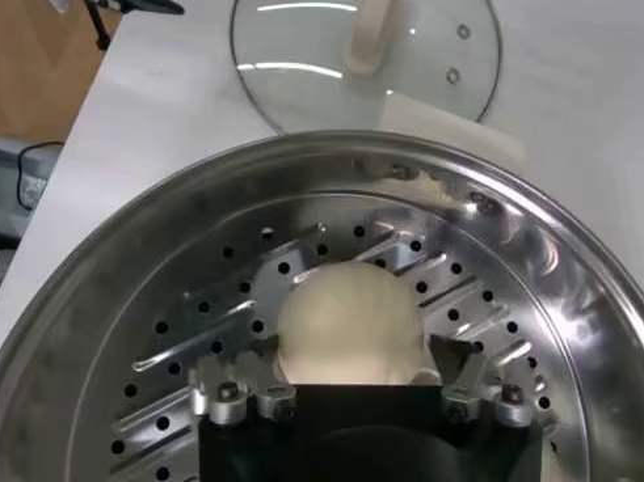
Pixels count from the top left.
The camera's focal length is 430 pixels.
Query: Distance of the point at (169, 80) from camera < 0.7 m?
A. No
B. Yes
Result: B
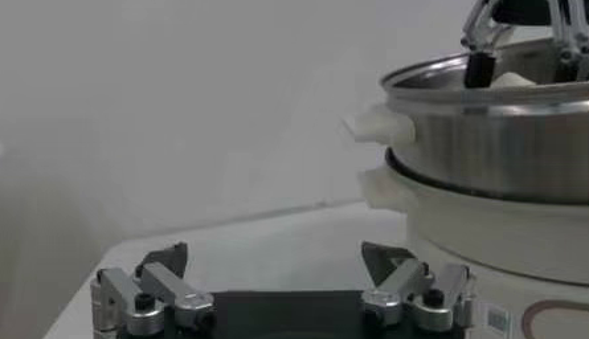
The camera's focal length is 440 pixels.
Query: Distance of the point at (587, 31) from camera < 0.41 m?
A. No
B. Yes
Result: B
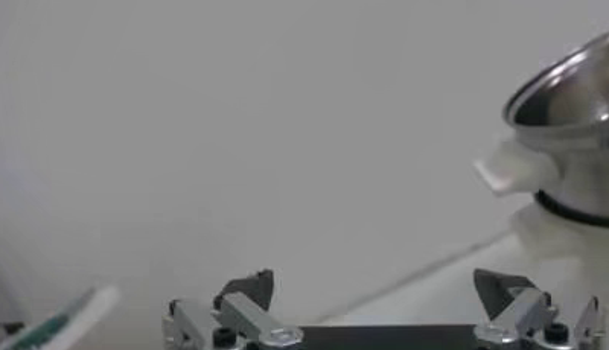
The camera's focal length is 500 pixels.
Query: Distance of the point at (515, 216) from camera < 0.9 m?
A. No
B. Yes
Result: B
